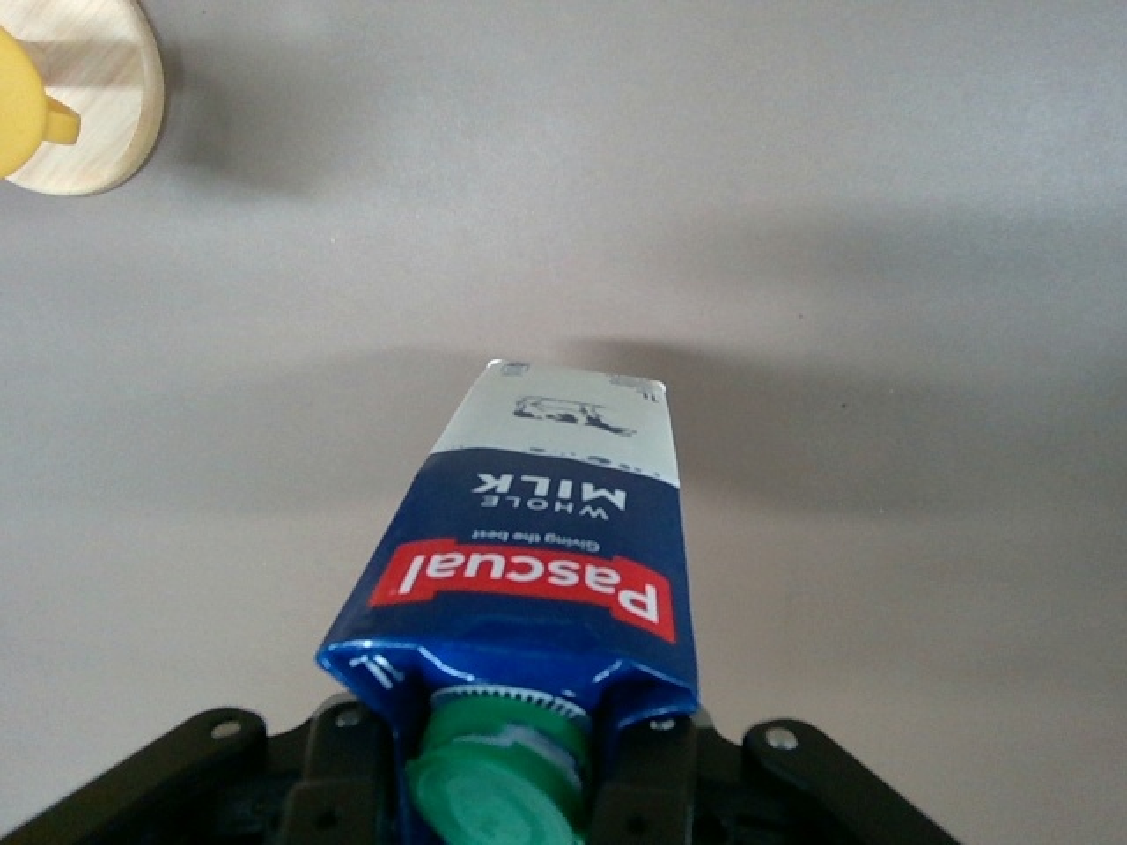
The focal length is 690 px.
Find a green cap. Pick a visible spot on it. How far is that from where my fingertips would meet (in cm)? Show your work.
Where the fingertips would meet: at (526, 688), depth ≈ 16.4 cm
Green cap: at (495, 775), depth ≈ 10.5 cm
Forward = object depth - fingertip depth = 10.5 - 16.4 = -5.9 cm
Right of the fingertips ≈ -0.1 cm
Down from the fingertips ≈ -0.9 cm
Straight-line distance = √(forward² + right² + down²) = √((-5.9)² + (-0.1)² + (-0.9)²) = 6.0 cm
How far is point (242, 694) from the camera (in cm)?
49.9
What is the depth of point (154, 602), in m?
0.480
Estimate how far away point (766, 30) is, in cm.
33.5
